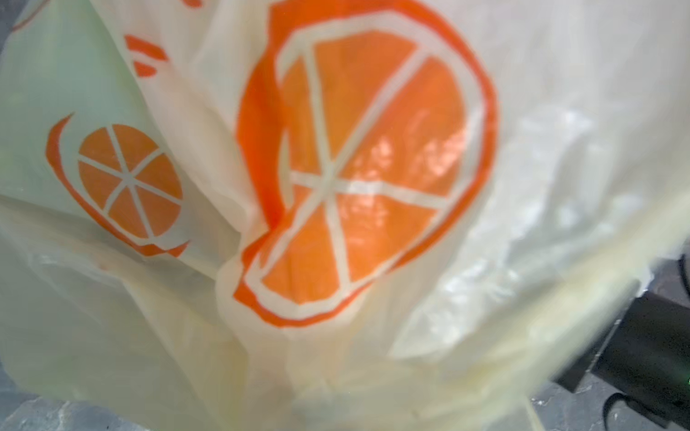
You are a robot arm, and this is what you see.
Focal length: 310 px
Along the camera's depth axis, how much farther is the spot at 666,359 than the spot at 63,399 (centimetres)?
4.0
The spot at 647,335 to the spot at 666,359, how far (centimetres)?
1.2
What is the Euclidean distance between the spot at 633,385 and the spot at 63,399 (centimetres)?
28.4
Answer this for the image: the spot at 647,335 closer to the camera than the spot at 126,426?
no
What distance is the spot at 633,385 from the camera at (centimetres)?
17.4
